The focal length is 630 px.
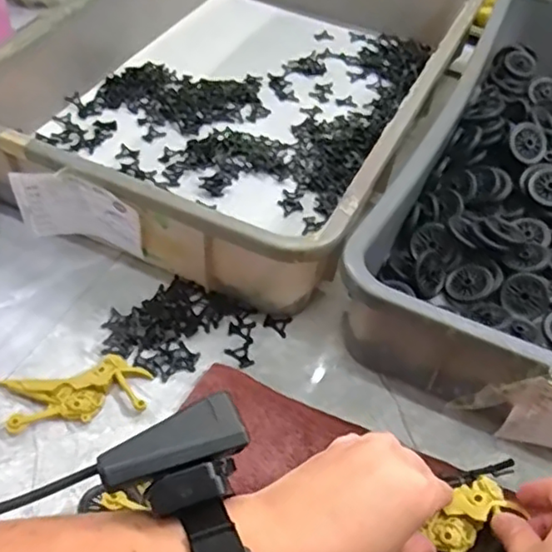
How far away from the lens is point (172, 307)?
0.498 metres

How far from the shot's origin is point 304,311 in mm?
510

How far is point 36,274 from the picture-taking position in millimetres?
516

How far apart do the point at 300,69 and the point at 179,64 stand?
0.466ft

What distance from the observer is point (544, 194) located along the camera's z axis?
562 mm

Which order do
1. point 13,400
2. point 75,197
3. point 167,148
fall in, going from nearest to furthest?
point 13,400
point 75,197
point 167,148

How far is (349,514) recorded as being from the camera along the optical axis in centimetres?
29.8

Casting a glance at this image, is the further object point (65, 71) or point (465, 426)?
point (65, 71)

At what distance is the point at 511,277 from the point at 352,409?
0.586 ft

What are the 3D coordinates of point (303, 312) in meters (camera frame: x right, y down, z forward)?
(0.022, 0.030, 0.509)

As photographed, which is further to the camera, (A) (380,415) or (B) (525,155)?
(B) (525,155)

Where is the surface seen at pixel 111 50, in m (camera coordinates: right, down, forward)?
(-0.177, -0.243, 0.688)

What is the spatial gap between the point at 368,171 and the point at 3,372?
0.311 metres

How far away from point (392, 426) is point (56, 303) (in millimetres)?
280

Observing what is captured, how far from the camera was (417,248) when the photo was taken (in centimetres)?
54.4

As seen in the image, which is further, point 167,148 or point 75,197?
point 167,148

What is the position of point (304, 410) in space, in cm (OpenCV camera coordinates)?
(2.0, 9.7, 44.6)

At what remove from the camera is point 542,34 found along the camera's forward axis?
2.402 feet

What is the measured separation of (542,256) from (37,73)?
488 millimetres

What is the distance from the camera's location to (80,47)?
64.5cm

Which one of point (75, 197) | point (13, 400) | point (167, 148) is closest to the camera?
point (13, 400)

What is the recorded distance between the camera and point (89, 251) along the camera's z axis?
53.7 centimetres

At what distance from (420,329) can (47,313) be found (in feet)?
0.948
